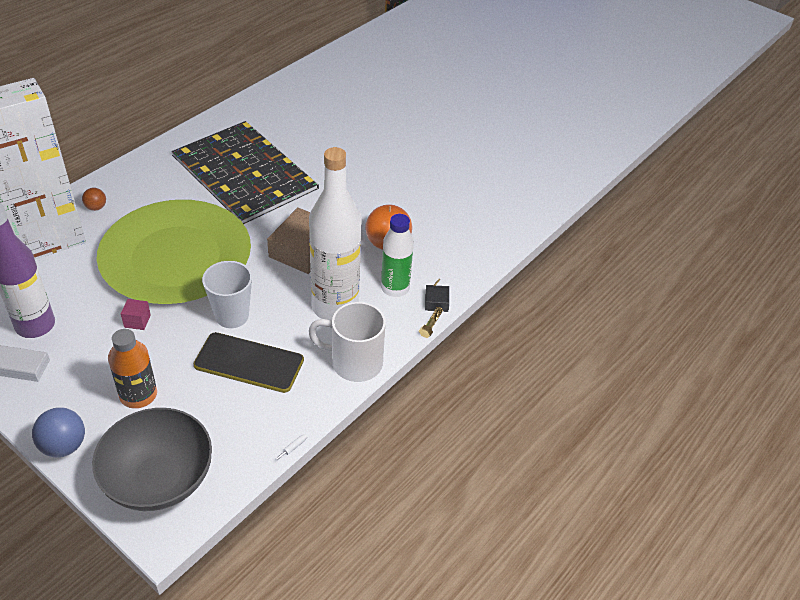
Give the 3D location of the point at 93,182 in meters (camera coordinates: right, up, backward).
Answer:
(-0.551, 0.211, -1.596)

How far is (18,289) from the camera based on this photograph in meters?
1.269

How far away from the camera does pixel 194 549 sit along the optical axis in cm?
112.5

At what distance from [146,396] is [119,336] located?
11.0 centimetres

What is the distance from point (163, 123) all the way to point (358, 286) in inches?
62.10

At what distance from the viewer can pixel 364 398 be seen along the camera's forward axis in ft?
4.265

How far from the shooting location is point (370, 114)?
1.782 metres

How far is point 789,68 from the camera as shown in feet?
10.242

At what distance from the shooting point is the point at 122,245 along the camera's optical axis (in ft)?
4.842

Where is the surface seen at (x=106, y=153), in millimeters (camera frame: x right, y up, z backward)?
(-860, 429, -2602)

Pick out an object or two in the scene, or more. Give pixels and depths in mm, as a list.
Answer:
- mug [354,353]: 1272 mm
- bottle [334,241]: 1272 mm

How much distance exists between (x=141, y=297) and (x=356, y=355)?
37.0 centimetres

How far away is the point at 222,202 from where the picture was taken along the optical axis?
1572mm

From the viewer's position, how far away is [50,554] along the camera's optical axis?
5.727ft

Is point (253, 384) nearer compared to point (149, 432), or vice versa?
point (149, 432)

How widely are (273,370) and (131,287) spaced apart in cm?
28.4

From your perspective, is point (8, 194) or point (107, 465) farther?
point (8, 194)
